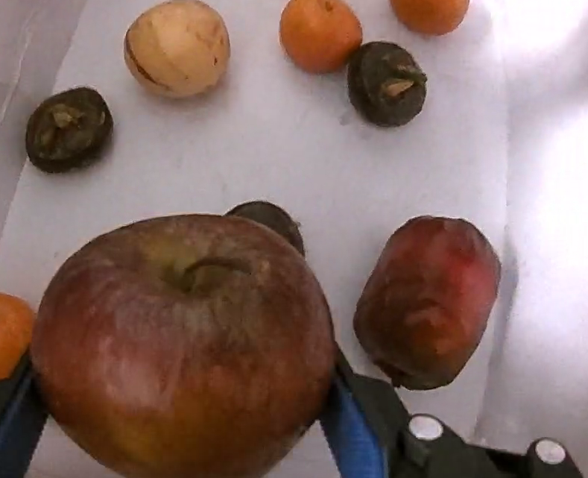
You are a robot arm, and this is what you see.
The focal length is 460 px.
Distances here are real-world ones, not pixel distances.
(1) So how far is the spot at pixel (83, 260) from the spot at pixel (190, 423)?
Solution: About 0.039 m
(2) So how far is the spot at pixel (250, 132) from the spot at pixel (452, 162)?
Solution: About 0.103 m
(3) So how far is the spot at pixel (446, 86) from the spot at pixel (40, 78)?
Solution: About 0.210 m
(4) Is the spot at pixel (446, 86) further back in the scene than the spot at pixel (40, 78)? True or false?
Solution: True
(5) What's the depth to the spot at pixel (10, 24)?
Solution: About 0.153 m
